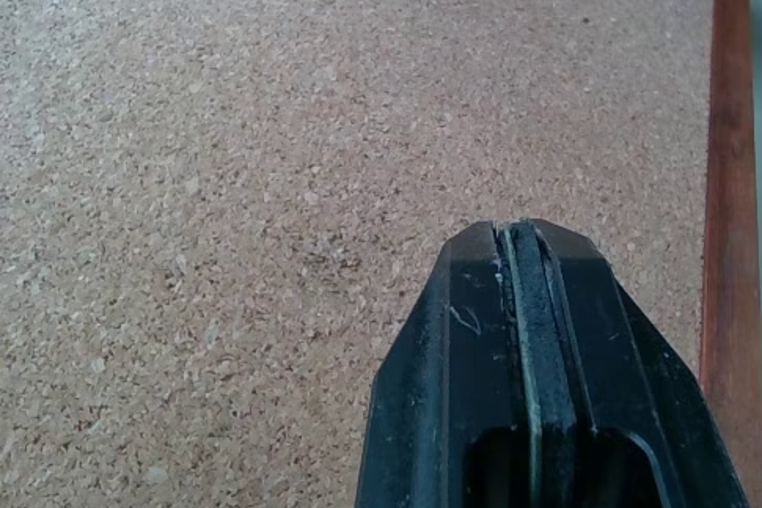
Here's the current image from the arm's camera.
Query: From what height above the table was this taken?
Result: 15.2 centimetres
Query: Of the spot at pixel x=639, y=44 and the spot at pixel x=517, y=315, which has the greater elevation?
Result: the spot at pixel x=517, y=315
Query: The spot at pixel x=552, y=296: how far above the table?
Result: 9.0 centimetres
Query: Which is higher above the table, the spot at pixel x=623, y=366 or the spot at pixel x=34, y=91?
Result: the spot at pixel x=623, y=366
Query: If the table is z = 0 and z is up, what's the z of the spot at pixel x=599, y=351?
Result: 9.4 centimetres
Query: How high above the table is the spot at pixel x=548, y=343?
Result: 9.2 centimetres
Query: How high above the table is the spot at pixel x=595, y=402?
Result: 9.6 centimetres
